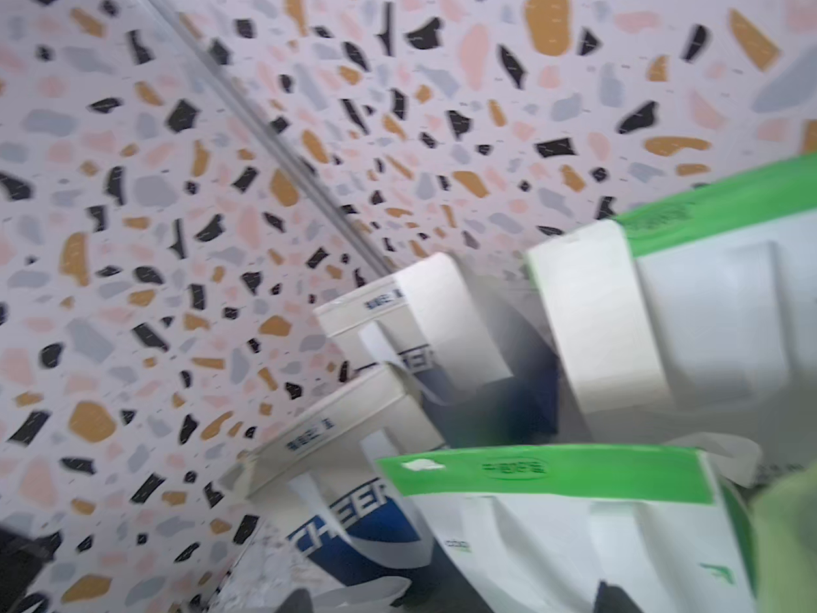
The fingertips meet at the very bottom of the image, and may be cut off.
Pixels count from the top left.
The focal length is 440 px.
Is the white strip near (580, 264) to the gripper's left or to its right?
Confirmed: right.
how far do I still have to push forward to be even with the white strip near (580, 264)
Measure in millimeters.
Close to 261 millimeters.
